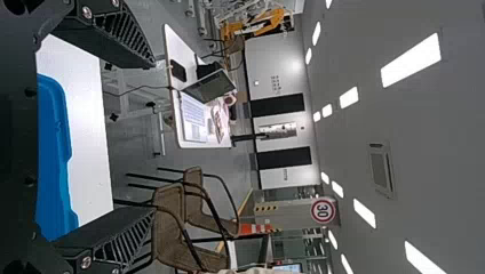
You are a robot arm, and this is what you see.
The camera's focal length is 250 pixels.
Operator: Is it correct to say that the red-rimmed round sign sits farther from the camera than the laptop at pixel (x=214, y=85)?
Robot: yes
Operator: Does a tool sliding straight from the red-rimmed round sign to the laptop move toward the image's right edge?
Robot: no
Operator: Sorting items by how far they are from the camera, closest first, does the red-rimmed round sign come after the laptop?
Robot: yes
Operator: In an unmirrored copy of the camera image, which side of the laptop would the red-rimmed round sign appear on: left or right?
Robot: right
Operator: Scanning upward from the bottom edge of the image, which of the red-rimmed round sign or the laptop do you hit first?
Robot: the red-rimmed round sign
